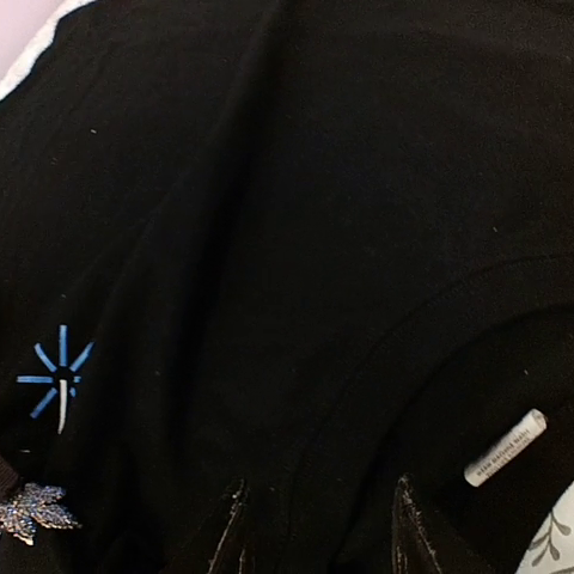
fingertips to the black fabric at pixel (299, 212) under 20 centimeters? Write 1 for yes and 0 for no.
1
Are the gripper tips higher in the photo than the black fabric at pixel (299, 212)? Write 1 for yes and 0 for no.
0
